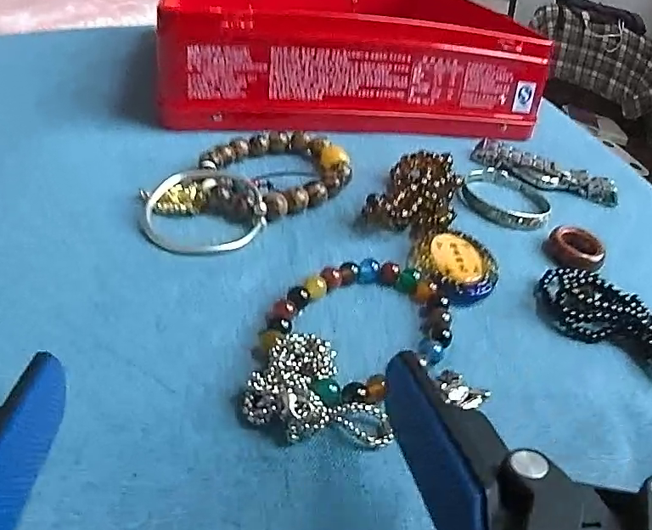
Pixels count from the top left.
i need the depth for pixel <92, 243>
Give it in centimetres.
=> Pixel <92, 243> sits about 18.2 cm away.
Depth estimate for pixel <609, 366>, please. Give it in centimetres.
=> Roughly 16.5 cm.
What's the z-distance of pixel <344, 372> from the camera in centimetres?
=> Looks like 15.1 cm.
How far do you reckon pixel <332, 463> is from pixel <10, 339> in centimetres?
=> My estimate is 10.2 cm.
